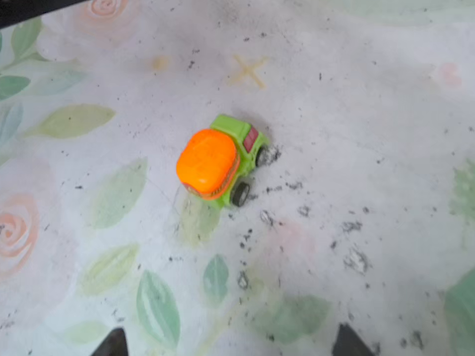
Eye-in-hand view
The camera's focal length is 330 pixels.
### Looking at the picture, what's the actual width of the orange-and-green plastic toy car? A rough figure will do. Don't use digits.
Thirty-six millimetres

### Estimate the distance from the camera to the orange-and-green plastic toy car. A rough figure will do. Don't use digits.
One hundred fifty-eight millimetres

